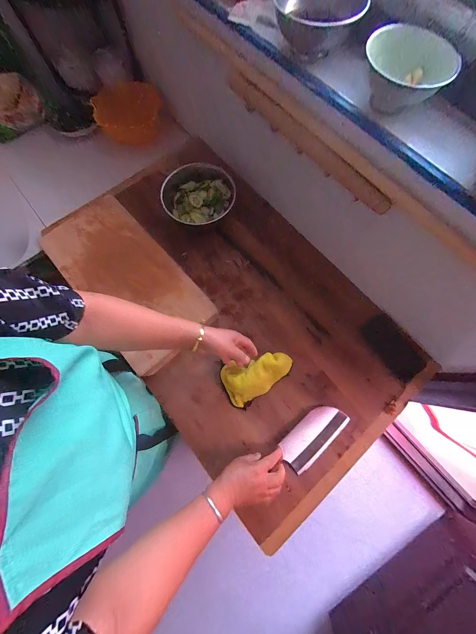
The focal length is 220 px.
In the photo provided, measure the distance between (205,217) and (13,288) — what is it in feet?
1.620

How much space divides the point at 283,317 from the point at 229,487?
390mm

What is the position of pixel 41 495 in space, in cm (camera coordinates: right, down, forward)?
(-14.4, 13.1, 15.9)

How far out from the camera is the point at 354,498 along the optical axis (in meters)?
1.126

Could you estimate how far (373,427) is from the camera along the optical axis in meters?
0.510

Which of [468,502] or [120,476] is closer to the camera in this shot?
[120,476]

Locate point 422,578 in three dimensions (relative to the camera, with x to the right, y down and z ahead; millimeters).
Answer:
(776, 1103, 913)

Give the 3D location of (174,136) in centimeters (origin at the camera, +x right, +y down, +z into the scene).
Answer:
(-18.9, -53.5, 64.0)

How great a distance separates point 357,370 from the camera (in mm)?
548

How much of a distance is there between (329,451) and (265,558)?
118.4cm

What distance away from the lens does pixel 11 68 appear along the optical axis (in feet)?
2.225

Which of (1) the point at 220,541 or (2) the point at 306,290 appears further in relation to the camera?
(1) the point at 220,541

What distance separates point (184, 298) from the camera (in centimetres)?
53.4

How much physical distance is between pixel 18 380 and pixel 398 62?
2.134 ft

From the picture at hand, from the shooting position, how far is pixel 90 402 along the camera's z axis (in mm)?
224

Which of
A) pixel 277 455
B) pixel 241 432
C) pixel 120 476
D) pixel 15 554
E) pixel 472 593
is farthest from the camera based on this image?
pixel 472 593

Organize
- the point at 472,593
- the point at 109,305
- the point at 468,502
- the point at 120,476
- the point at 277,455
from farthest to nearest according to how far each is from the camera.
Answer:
the point at 468,502 → the point at 472,593 → the point at 277,455 → the point at 109,305 → the point at 120,476

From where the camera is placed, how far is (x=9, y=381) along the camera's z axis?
17.0cm

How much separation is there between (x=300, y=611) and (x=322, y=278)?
4.886 feet

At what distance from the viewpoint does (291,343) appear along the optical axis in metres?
0.567

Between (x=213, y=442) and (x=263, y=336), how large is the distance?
279 millimetres

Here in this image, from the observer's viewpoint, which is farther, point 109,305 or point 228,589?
point 228,589

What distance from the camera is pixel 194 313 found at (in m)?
0.523
